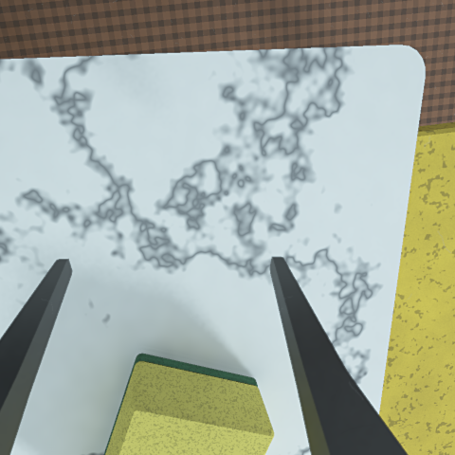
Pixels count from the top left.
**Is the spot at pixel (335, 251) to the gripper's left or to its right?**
Right.

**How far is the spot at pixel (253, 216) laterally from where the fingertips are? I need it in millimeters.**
40 mm to the right.

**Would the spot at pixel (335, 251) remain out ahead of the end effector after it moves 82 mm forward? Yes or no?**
No.

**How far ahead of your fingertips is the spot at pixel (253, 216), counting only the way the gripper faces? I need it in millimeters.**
About 41 mm.

